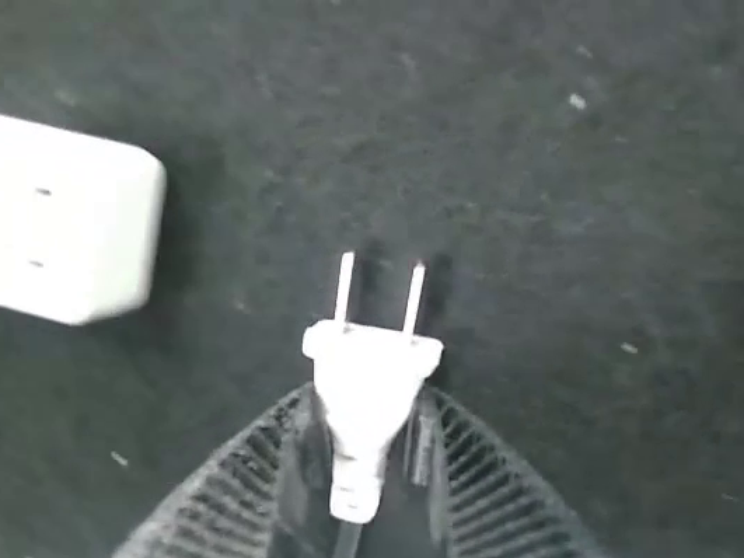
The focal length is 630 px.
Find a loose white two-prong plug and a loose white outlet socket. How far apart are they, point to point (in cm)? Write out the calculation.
Loose white two-prong plug: at (369, 368), depth ≈ 11.1 cm
Loose white outlet socket: at (51, 216), depth ≈ 10.0 cm
Gap across the image ≈ 5.5 cm
Depth gap = 11.1 - 10.0 = 1.1 cm
Distance = sqrt(gap across the image^2 + depth gap^2) = sqrt(5.5^2 + 1.1^2) = 5.6 cm
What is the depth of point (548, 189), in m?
0.111
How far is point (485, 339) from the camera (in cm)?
11.8
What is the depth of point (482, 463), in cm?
10.4
